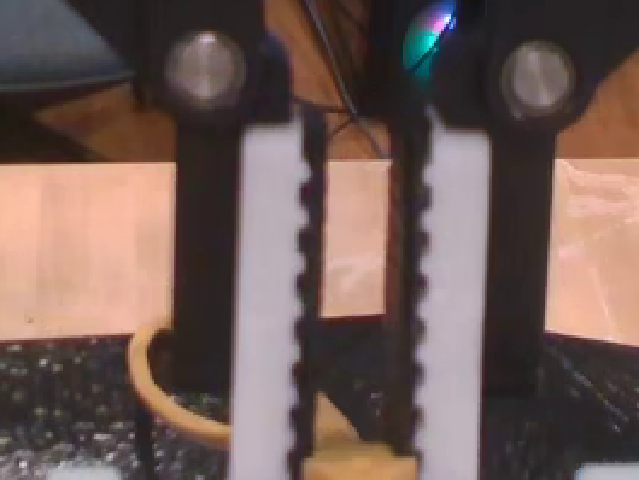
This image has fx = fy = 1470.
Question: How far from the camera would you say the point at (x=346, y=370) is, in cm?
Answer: approx. 52.4 cm

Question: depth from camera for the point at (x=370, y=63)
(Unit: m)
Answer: approx. 1.871 m

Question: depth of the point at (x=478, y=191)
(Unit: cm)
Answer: approx. 14.4 cm

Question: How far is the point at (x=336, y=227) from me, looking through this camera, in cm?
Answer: approx. 69.9 cm

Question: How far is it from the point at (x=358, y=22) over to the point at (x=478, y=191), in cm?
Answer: approx. 177.4 cm

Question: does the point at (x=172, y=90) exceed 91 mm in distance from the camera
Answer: yes

